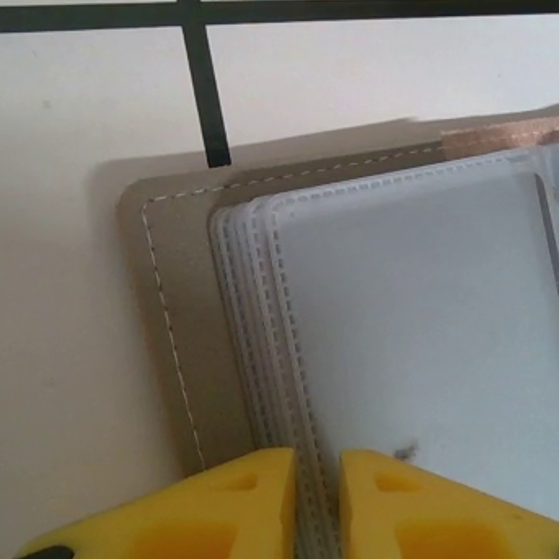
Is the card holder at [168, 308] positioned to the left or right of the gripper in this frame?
left
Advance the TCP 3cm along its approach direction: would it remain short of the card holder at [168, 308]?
no
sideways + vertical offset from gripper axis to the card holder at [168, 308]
left by 2.2cm, up by 2.1cm
